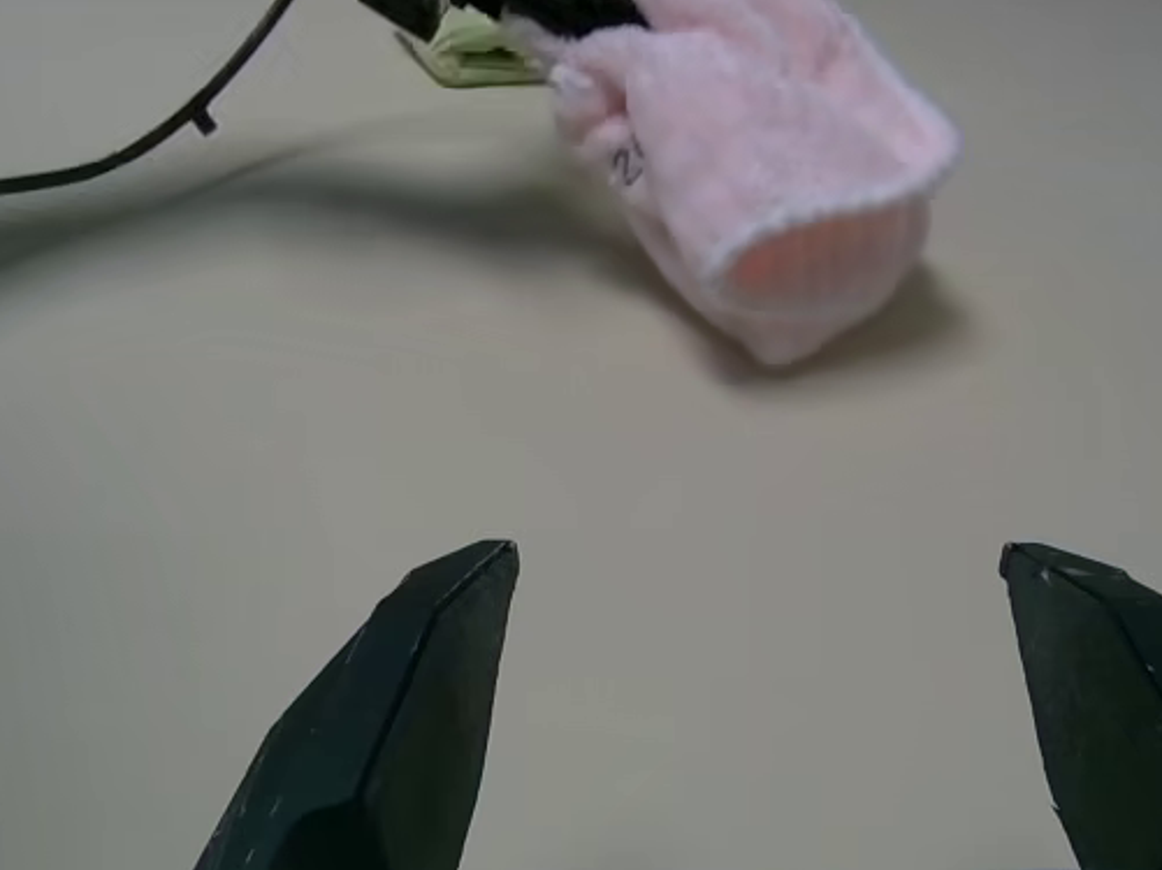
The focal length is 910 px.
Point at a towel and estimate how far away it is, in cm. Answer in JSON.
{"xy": [766, 149], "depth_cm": 28.8}
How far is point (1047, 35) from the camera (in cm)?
79.6
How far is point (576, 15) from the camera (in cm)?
31.4
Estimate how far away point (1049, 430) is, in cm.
30.8
